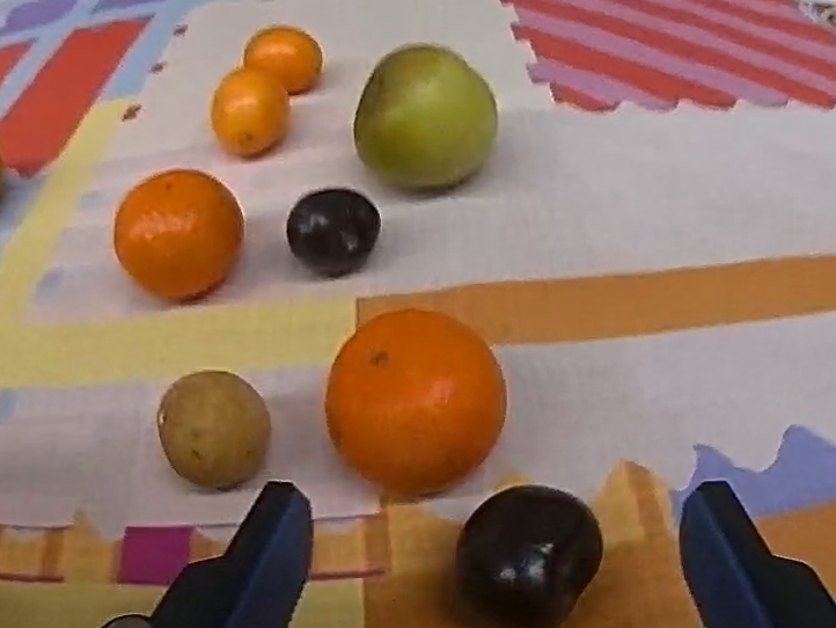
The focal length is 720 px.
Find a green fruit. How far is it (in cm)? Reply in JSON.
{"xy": [424, 111], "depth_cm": 21.4}
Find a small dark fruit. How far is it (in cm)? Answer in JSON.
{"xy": [527, 556], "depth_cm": 12.6}
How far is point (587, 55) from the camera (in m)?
0.32
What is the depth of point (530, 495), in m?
0.13
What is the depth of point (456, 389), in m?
0.14
